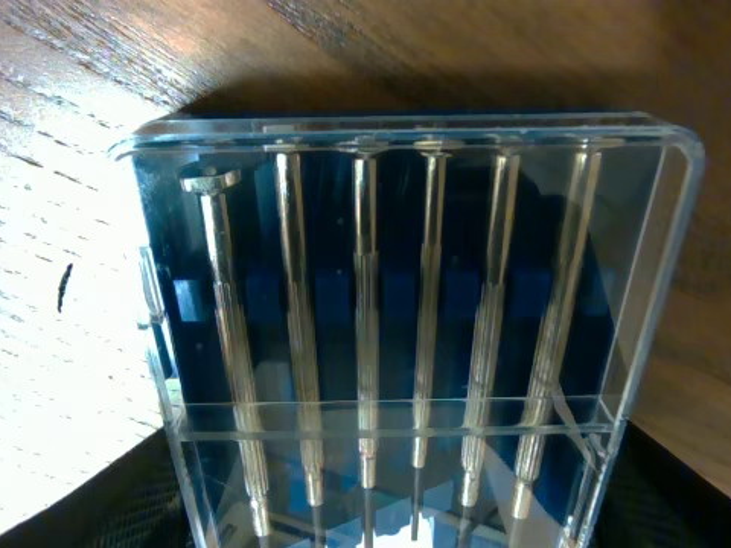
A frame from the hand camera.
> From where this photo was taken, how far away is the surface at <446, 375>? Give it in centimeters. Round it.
around 7 cm
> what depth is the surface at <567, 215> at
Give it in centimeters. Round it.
around 6 cm
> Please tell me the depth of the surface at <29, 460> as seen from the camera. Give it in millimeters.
around 102 mm
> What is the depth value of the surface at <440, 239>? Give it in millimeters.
around 64 mm
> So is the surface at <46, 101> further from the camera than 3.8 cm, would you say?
yes
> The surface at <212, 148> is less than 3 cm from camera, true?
no
